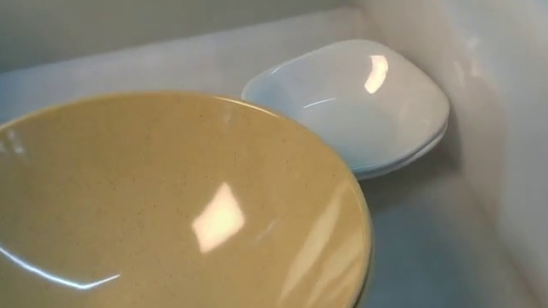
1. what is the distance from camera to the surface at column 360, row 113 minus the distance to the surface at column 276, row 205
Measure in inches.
Approximately 4.7 in.
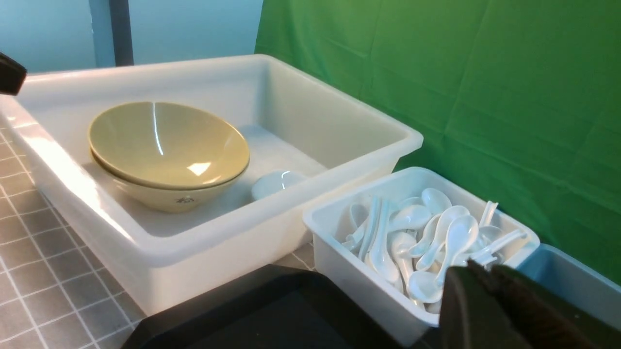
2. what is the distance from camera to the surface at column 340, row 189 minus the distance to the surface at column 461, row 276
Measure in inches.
Approximately 20.6 in.
